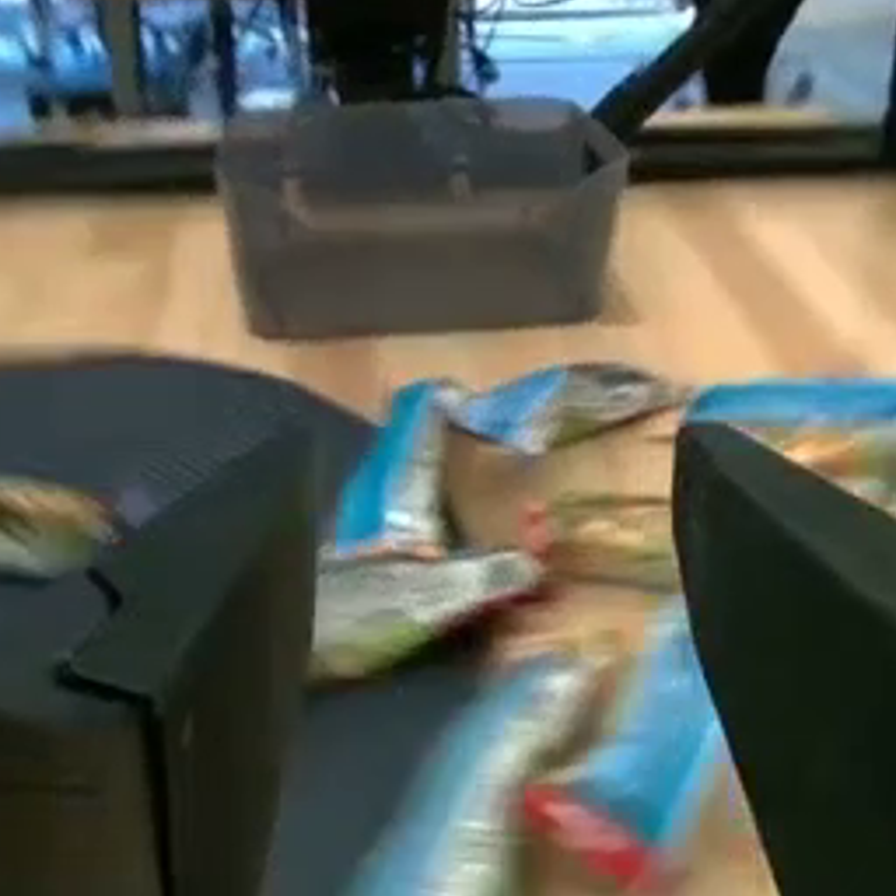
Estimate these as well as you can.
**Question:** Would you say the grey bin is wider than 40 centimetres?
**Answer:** No

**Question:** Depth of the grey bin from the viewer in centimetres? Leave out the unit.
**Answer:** 53.8

